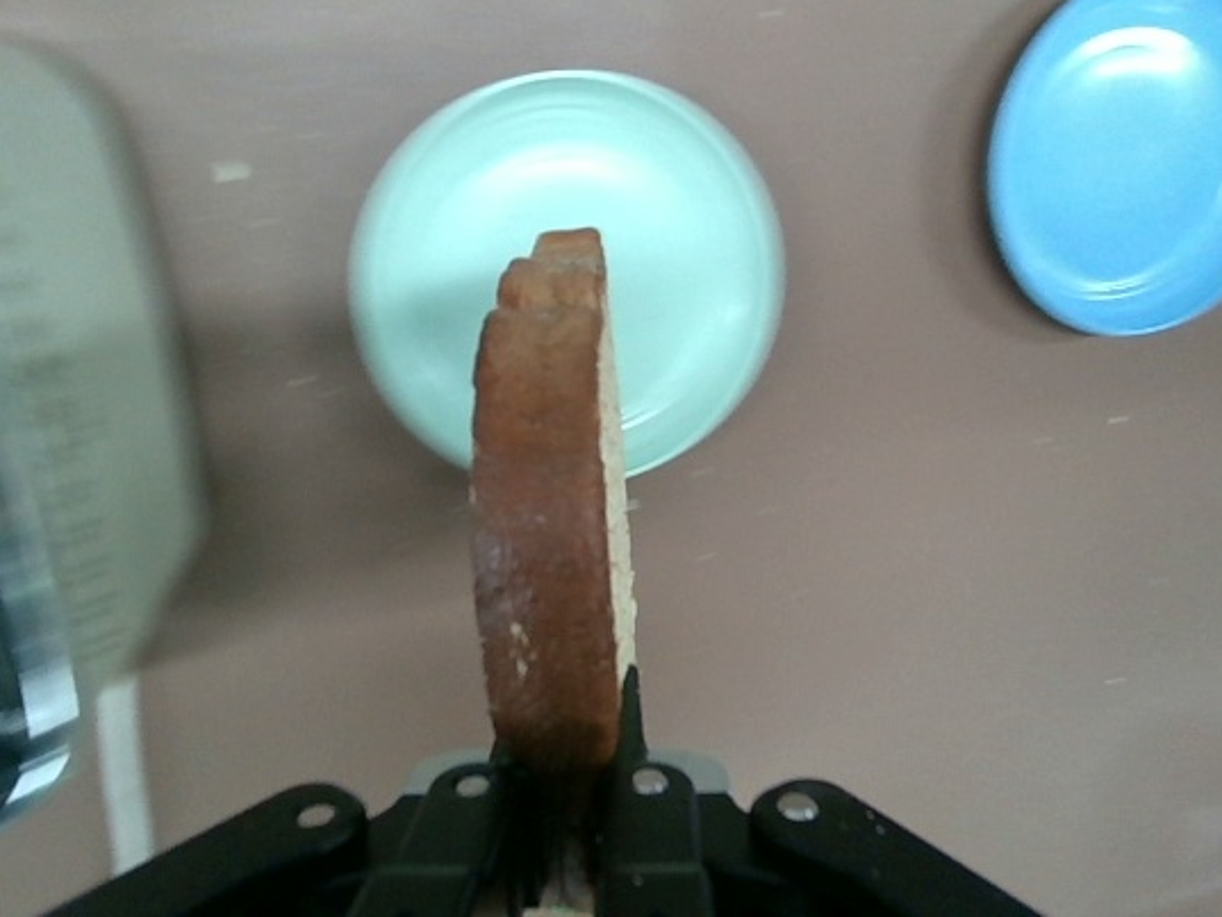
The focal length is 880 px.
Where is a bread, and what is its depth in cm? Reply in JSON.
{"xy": [547, 483], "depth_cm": 11.5}
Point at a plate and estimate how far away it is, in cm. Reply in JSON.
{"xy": [1154, 121], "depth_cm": 48.2}
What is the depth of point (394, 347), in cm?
41.1
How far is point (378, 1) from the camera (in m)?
0.388
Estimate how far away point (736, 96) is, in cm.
43.5
